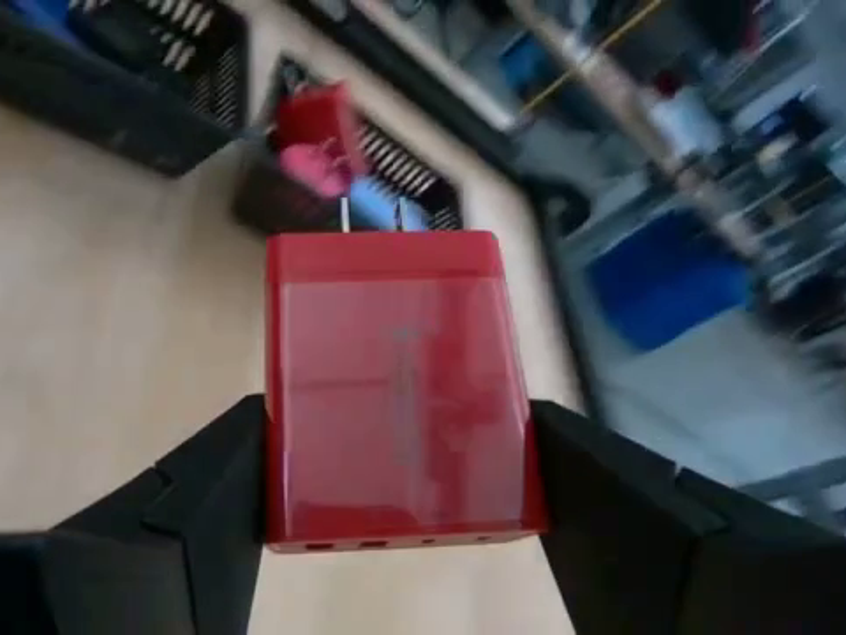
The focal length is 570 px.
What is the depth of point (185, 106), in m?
0.25
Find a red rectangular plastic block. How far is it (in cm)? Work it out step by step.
Pixel: (399, 387)
Edges: (390, 231), (406, 545)
Span in the image = √((406 − 390)² + (545 − 231)²) = 314 px
Real span ≈ 5.3 cm
Distance from the camera = focal length × real span ÷ span in the image = 570 × 5.3 ÷ 314 = 9.6 cm
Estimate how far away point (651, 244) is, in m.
2.90
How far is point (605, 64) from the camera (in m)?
2.24
